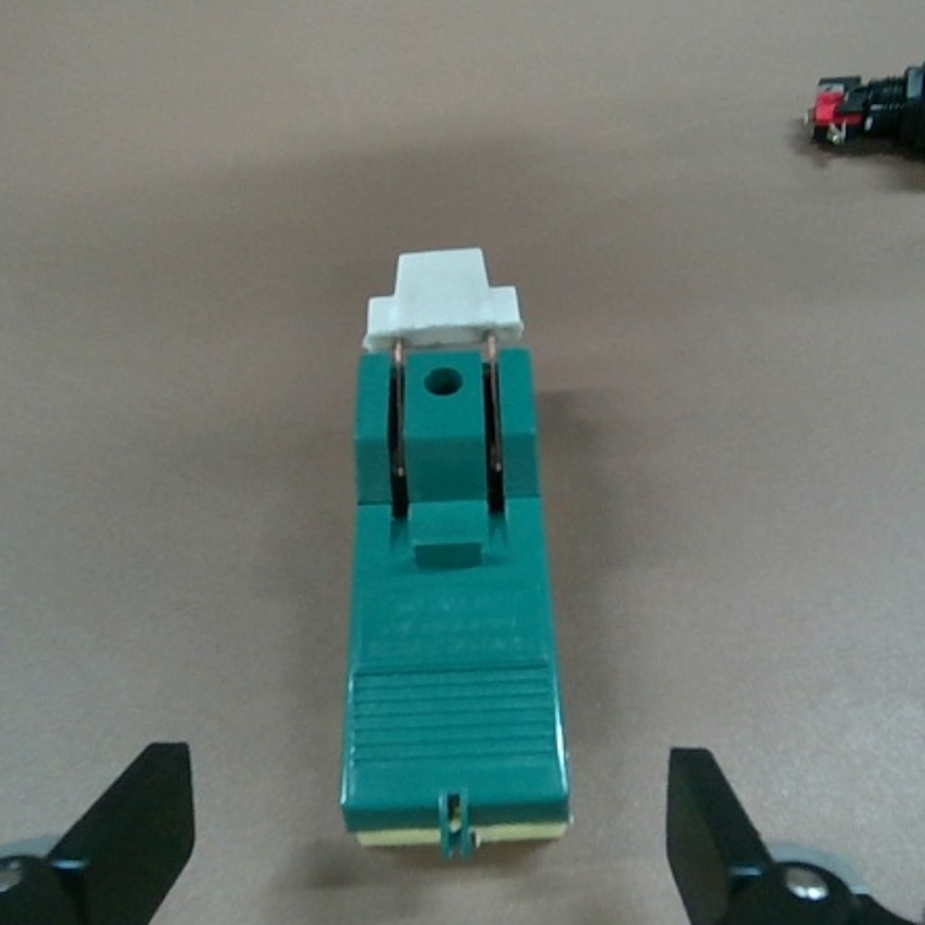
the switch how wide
4.2 centimetres.
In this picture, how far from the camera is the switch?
16.7 centimetres.
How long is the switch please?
14.0 centimetres.
